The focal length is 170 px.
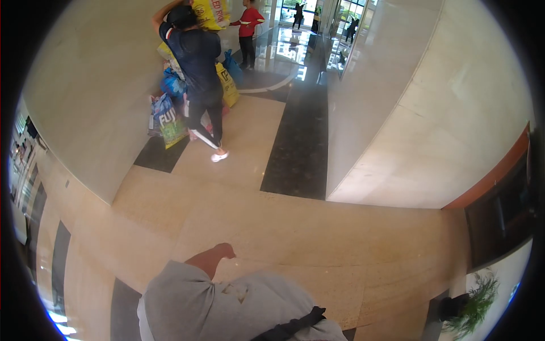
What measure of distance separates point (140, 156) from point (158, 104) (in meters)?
0.67

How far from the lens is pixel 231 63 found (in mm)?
2118

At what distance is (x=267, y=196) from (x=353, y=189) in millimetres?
765

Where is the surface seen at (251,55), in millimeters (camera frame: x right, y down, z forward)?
(-430, -2021, 2497)

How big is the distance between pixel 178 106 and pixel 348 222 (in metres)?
2.15

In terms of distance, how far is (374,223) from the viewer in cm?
146.2

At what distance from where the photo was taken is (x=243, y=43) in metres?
2.35

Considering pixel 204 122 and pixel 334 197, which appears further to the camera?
pixel 204 122

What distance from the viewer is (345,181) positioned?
4.253 ft

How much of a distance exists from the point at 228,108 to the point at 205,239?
1.55 metres

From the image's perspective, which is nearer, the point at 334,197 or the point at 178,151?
the point at 334,197

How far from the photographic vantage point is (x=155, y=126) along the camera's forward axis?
157.6cm

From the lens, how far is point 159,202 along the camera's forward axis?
137.1 centimetres

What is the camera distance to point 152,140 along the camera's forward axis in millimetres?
1635

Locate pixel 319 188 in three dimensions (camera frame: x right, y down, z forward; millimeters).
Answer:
(421, 158, 1672)

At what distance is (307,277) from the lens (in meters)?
1.26

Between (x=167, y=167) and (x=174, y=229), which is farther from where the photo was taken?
(x=167, y=167)

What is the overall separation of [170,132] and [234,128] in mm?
750

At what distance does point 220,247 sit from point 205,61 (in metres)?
1.07

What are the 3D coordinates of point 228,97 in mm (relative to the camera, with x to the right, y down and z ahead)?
(-616, -950, 2030)

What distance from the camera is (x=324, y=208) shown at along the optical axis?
60.09 inches
